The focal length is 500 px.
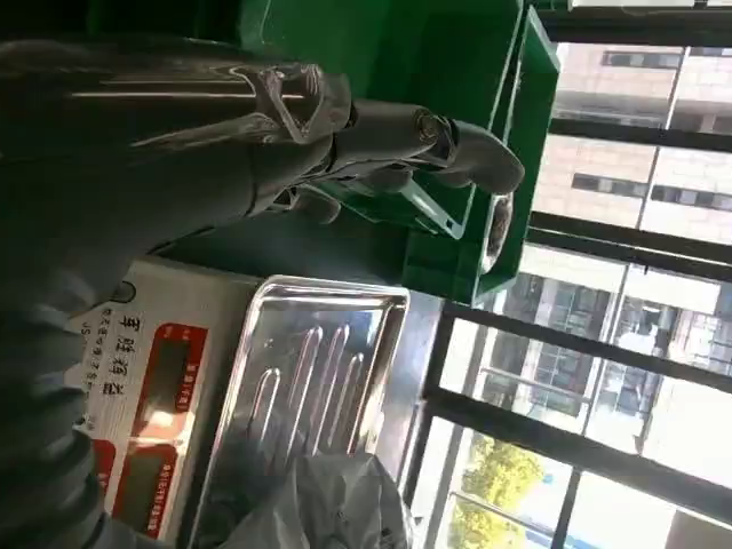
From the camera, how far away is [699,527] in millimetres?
2016

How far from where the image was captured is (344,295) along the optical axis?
0.41 meters

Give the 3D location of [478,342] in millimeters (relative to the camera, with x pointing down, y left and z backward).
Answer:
(408, -677, -2963)

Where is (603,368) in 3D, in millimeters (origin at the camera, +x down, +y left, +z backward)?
(498, -1254, -2576)

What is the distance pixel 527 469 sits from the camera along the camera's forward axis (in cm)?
269.7

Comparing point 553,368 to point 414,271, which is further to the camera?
point 553,368

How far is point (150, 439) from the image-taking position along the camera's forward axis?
11.60 inches

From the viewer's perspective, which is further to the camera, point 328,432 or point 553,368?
point 553,368

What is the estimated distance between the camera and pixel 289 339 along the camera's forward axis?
0.36 metres

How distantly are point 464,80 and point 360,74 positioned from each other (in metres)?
0.14

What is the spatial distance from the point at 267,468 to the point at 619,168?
2.97 m

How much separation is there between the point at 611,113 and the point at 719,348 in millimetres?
1500

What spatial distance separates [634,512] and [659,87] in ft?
7.74

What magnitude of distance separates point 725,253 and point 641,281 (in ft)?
1.32

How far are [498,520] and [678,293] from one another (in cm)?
156.7

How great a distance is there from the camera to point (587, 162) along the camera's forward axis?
9.549 ft

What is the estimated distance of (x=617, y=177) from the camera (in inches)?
110.73

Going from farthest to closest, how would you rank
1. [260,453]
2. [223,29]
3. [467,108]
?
[467,108], [260,453], [223,29]

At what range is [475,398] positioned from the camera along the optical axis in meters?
2.91

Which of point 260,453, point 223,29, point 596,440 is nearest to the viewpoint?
point 223,29

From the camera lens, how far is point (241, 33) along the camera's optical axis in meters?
0.22

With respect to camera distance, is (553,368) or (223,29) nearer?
(223,29)

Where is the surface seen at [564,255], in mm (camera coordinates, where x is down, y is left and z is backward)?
(-110, -1151, -2844)
